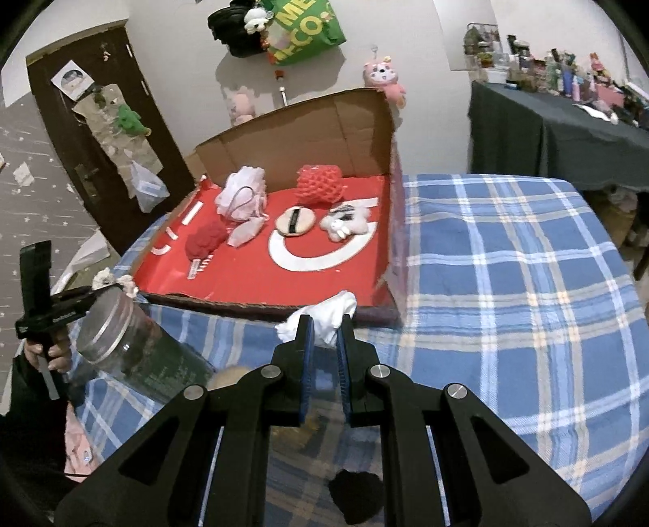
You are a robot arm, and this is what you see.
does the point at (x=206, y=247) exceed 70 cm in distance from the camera No.
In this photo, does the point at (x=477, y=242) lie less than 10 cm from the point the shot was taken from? No.
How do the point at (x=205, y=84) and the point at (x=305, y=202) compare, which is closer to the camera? The point at (x=305, y=202).
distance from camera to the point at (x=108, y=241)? Approximately 100.3 cm.
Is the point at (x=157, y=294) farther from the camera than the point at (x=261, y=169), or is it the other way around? The point at (x=261, y=169).
